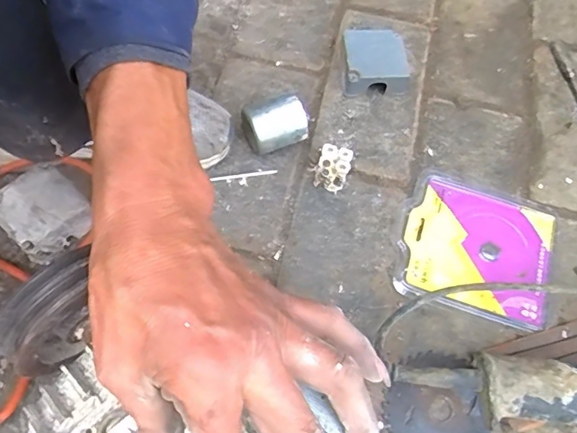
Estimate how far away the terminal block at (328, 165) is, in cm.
53.2
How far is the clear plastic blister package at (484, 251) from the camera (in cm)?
51.1
